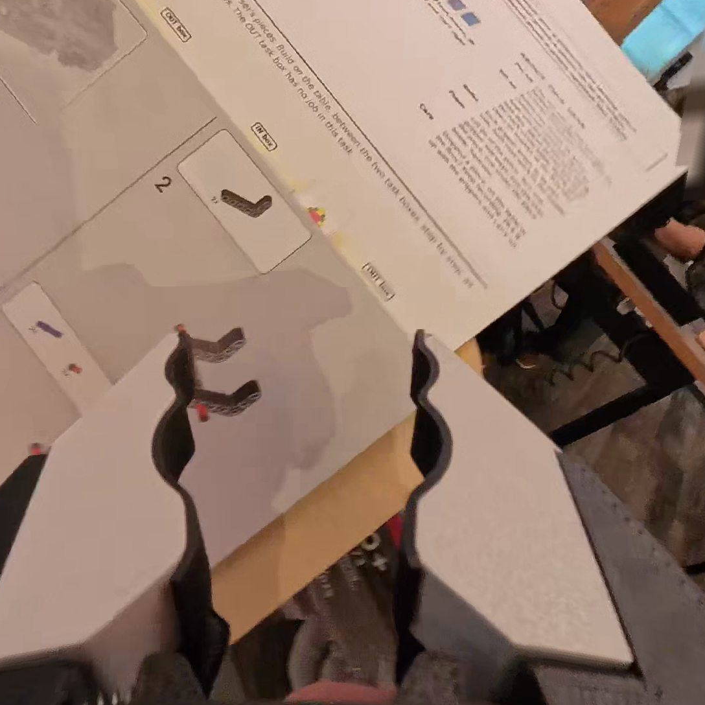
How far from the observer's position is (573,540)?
0.253 feet

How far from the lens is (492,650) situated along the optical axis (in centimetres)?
6.4

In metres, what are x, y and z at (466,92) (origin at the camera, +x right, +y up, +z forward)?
(0.048, 0.113, 0.244)

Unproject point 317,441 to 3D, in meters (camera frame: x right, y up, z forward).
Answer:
(-0.014, -0.033, 0.186)

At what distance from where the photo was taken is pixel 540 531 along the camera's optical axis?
0.256ft

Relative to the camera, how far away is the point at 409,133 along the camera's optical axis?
8.85 inches

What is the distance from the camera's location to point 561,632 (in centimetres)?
6.4

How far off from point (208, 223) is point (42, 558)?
0.493 ft

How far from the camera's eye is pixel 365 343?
0.192 meters

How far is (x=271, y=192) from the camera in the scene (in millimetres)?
198

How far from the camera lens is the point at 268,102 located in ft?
0.693

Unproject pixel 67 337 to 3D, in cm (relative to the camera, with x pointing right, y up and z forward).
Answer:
(-10.7, 0.5, 18.5)

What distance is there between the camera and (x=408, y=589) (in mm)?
75
